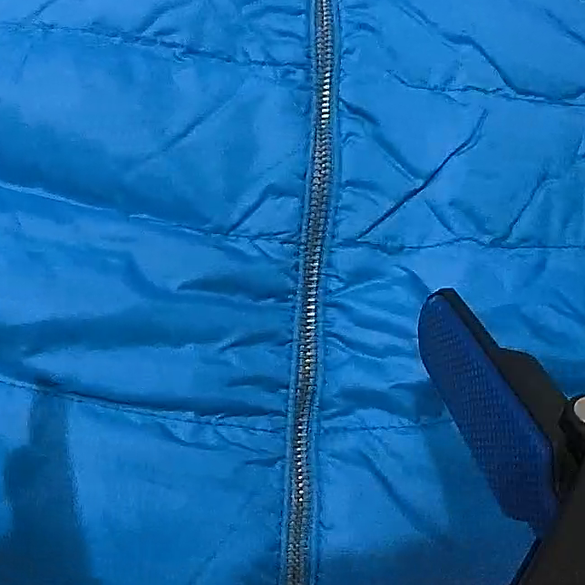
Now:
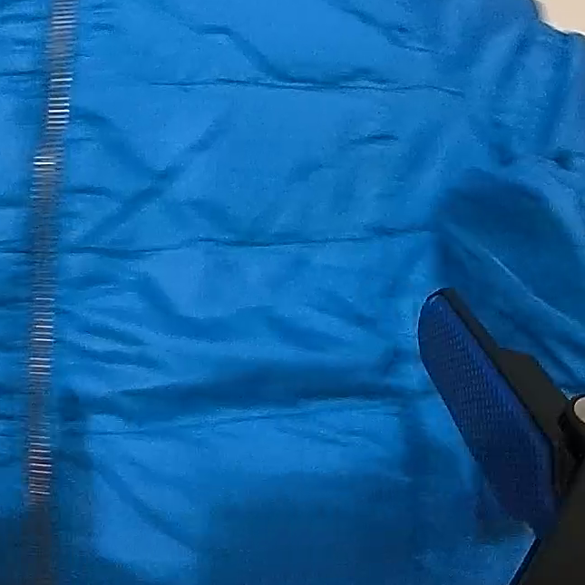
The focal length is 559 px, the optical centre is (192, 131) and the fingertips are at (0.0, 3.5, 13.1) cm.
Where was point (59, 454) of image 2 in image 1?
[325, 451]
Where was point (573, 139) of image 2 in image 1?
out of view
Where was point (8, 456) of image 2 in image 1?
[275, 454]
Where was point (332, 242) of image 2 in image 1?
[564, 248]
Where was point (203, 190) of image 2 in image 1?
[458, 191]
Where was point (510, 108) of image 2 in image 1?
out of view
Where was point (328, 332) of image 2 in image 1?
[564, 332]
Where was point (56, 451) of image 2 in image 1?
[322, 447]
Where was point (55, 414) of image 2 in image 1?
[326, 408]
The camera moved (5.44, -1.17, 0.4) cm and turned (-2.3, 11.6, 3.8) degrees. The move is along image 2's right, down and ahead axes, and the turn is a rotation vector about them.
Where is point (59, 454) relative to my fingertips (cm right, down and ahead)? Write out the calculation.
In image 1: (325, 451)
Lens distortion: too large to triangulate
Depth ~ 14.1 cm
Right of the camera ~ -3.9 cm
Down from the camera ~ 9.5 cm
From the fingertips = (right, down, depth) - fingertips = (-3.9, 9.5, 14.1) - (0.0, 3.5, 13.1) = (-3.9, 6.0, 1.0) cm
Between the fingers? no
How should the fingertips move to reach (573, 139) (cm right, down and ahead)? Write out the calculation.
In image 1: out of view, so can't triangulate
Depth ~ 20.5 cm
Right of the camera ~ 16.9 cm
Down from the camera ~ 0.4 cm
From the fingertips = (right, down, depth) - fingertips = (16.9, 0.4, 20.5) - (0.0, 3.5, 13.1) = (16.9, -3.1, 7.4) cm
Between the fingers? no
